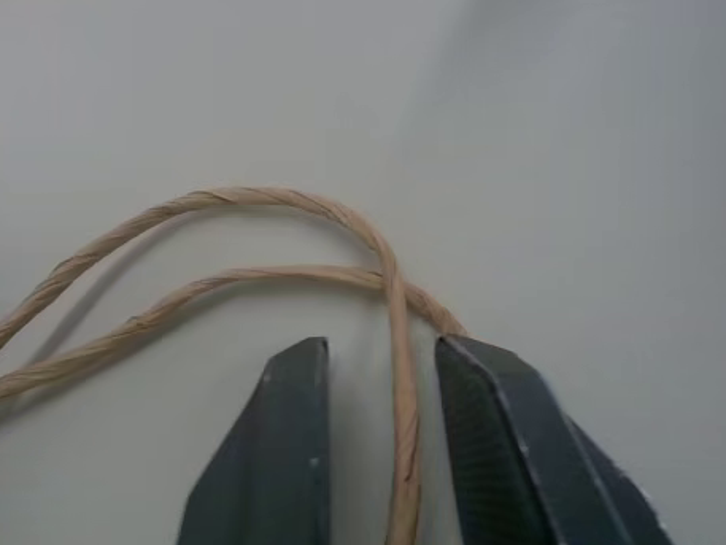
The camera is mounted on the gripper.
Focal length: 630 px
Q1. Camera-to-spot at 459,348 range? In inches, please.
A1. The camera is 3.3 inches from the spot at 459,348.

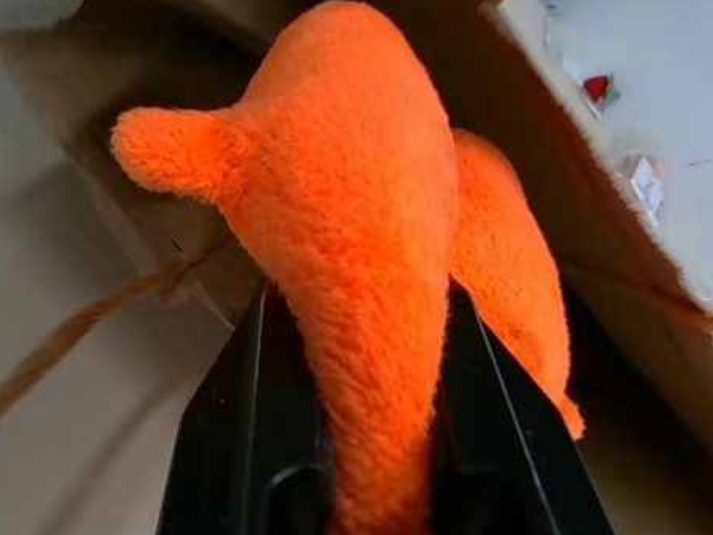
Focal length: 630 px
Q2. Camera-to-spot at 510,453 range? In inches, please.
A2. The camera is 2.3 inches from the spot at 510,453.

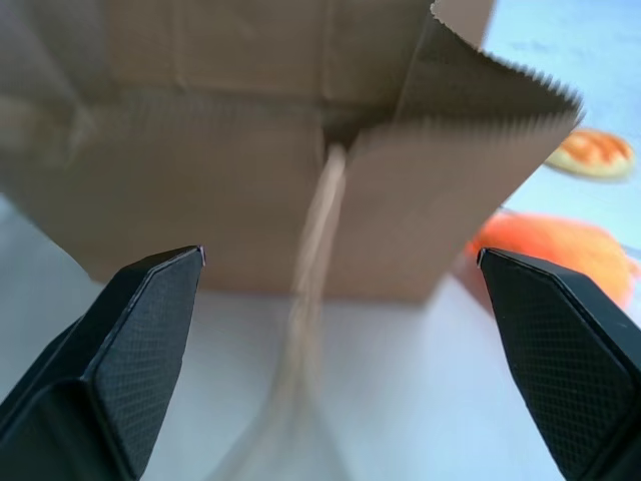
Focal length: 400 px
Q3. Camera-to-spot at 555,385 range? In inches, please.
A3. The camera is 2.8 inches from the spot at 555,385.

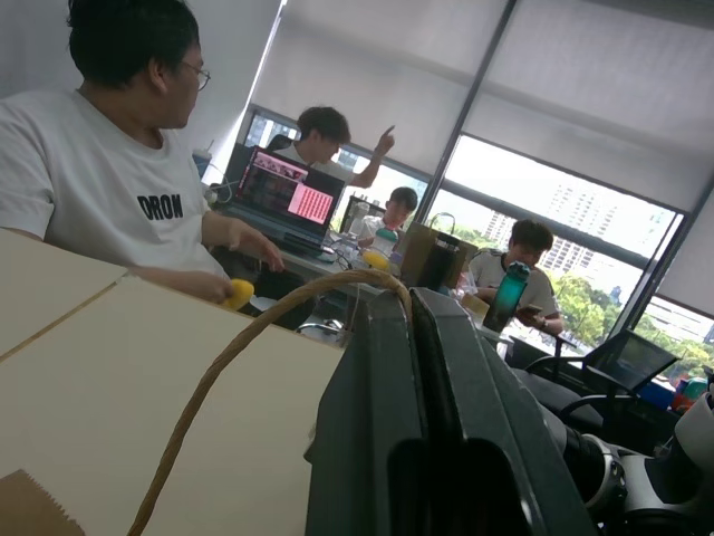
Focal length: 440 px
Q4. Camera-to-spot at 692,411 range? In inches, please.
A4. The camera is 12.6 inches from the spot at 692,411.

